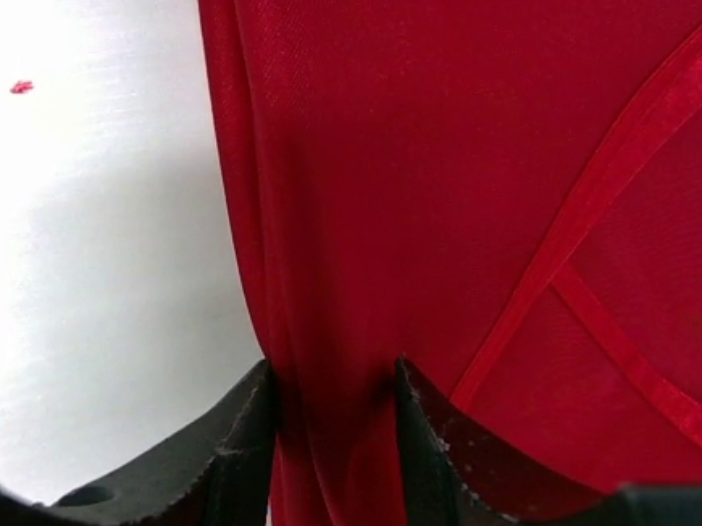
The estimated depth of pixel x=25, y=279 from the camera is 12.1 centimetres.
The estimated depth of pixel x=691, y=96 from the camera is 16.9 centimetres.
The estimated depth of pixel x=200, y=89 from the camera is 12.5 centimetres.
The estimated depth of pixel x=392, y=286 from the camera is 14.9 centimetres.
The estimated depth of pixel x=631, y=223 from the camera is 17.6 centimetres.
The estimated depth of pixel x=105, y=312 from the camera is 12.9 centimetres.
